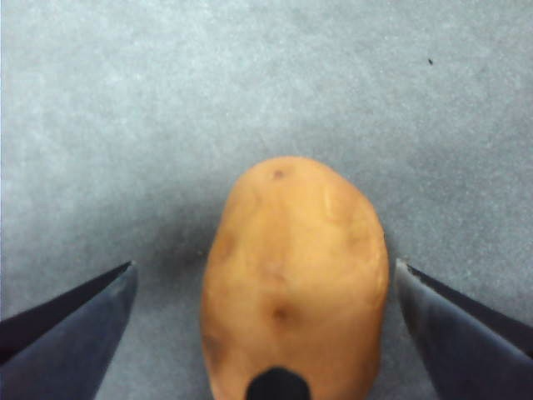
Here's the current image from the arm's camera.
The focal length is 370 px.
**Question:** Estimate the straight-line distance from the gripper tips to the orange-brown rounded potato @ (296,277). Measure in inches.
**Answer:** ~1.1 inches.

